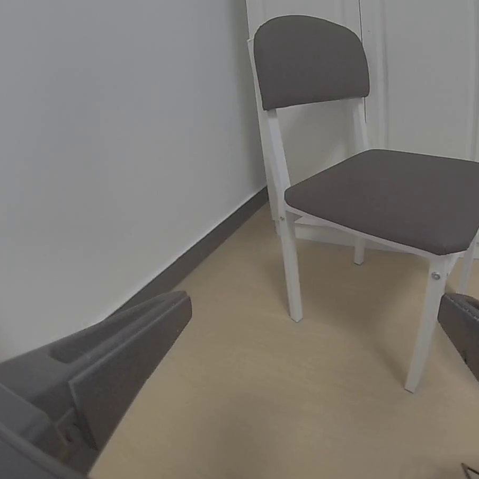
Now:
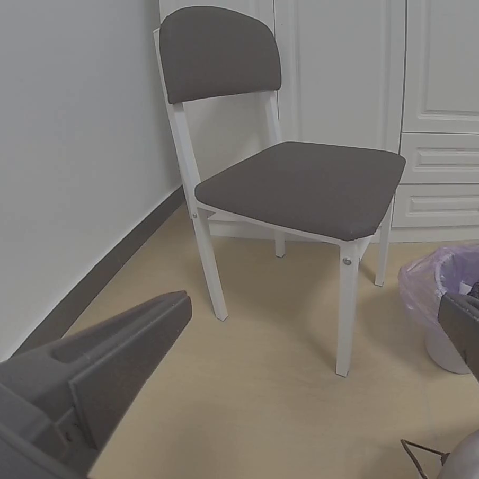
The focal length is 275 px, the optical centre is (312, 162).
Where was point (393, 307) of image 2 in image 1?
hidden
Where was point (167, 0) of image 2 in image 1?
[255, 11]
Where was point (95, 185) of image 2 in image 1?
[185, 183]
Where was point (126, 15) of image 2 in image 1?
[215, 25]
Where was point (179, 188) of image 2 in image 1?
[262, 190]
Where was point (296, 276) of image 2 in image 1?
[374, 285]
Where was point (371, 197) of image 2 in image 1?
[464, 210]
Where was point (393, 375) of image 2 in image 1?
[462, 397]
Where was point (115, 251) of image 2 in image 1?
[199, 246]
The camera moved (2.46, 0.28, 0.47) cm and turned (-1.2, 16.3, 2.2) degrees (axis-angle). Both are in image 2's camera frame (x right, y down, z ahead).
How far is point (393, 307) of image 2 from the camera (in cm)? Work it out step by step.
Same point in image 1: hidden, so can't triangulate
Depth by eye ~ 74.0 cm
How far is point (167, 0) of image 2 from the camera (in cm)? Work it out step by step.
Same point in image 1: (255, 11)
Lens distortion: too large to triangulate
Depth by eye ~ 76.6 cm
